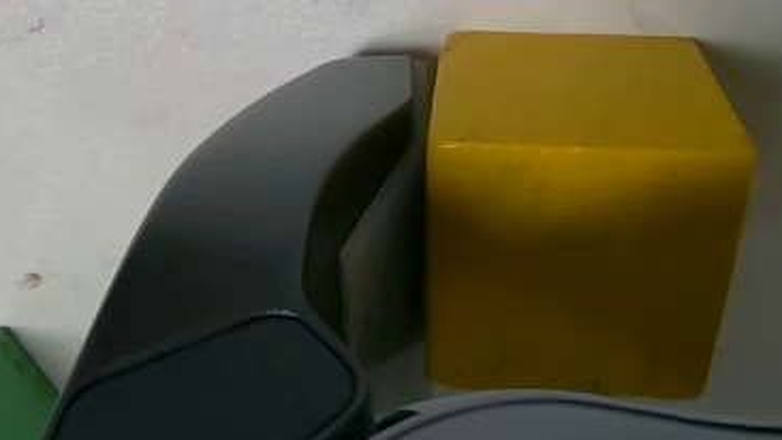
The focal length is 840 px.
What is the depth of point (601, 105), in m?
0.113
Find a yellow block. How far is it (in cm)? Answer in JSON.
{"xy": [590, 159], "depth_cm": 10.2}
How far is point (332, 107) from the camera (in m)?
0.113
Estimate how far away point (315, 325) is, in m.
0.080
